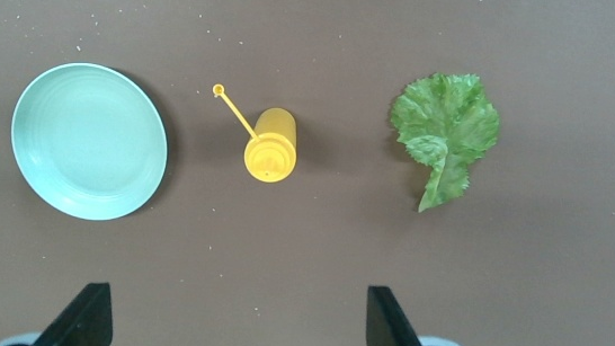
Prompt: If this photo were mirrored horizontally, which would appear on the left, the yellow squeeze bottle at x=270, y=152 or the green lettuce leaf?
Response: the green lettuce leaf

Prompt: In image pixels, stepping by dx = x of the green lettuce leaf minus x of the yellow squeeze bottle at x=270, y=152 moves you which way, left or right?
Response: right

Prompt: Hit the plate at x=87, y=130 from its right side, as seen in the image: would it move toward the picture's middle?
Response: no

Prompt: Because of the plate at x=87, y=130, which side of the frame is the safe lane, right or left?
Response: right

